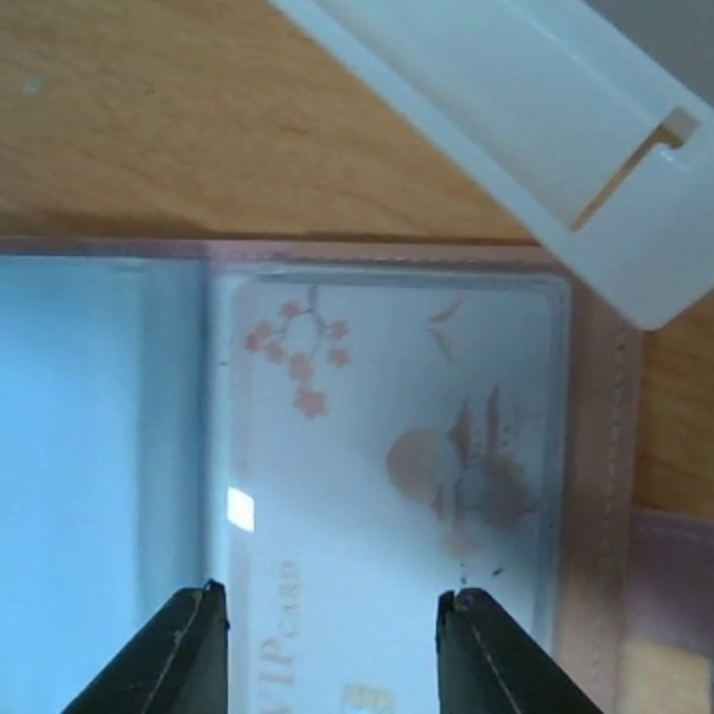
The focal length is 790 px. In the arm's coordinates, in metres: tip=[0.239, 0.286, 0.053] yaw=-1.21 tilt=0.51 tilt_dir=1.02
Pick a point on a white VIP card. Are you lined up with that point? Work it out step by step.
White VIP card: pixel (393, 459)
Going straight down, the gripper lands at: (405, 542)
Error right in the image ~ -0.002 m
Error up in the image ~ 0.015 m
Image right, in the arm's axes = (cos(yaw), sin(yaw)) = (cos(-1.21), sin(-1.21)) = (0.353, -0.936)
Image up, in the arm's axes = (-sin(yaw), cos(yaw)) = (0.936, 0.353)
Move = error right * image right + error up * image up = -0.002 * (0.353, -0.936) + 0.015 * (0.936, 0.353) = (0.013, 0.007) m
Goal = tip + move = (0.239, 0.286) + (0.013, 0.007) = (0.252, 0.293) m
Length of the move = sqrt(0.013**2 + 0.007**2) = 0.015 m
Lined up (within 0.02 m)? 0.015 < 0.02, so yes
